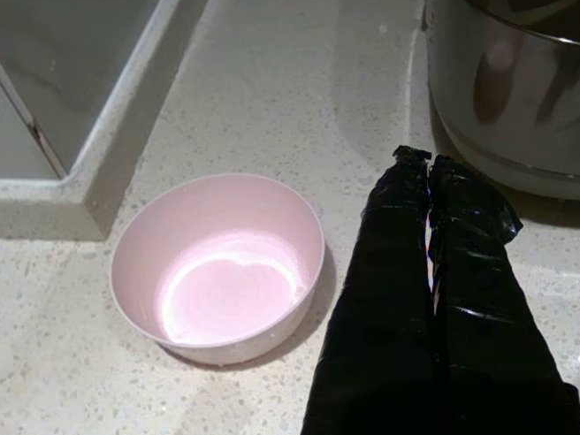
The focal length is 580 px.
Q1. Compute the depth of the pale pink bowl near [217, 268] in camera coordinates. Round it.
A1. 37 cm

Q2. Compute the depth of the spot at [189, 409] in camera coordinates. Round it.
A2. 32 cm

Q3. Compute the depth of the spot at [278, 294] in camera coordinates. Round it.
A3. 35 cm

Q4. Compute the depth of the spot at [278, 429] in camera coordinates. Round it.
A4. 31 cm

Q5. Compute the depth of the spot at [331, 206] in camera coordinates. Round it.
A5. 40 cm

Q6. Compute the depth of the spot at [333, 100] in camera coordinates. Round it.
A6. 47 cm

